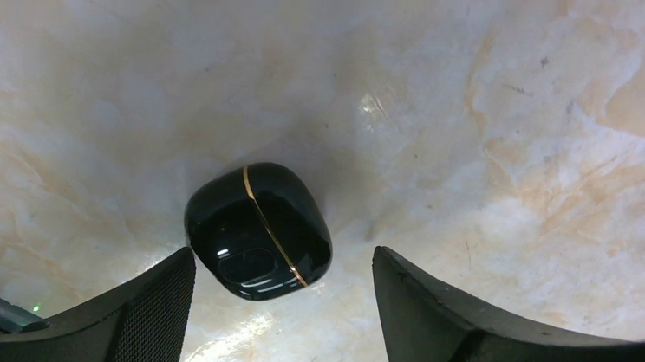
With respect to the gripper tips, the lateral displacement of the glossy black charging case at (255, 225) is 9 millimeters left.
